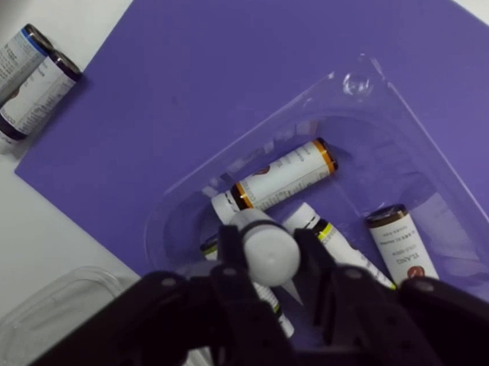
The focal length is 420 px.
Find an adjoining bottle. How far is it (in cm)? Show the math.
Pixel: (308, 164)
Edge pixels: (217, 214), (330, 152)
Apparent span = sqrt((330 - 217)**2 + (214 - 152)**2) = 129 px
Real span ~ 7.7 cm
Distance from the camera = focal length * real span / apparent span = 420 * 7.7 / 129 = 25.1 cm
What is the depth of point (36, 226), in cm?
30.6
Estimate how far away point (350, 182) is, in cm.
27.1
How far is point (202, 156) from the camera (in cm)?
28.5
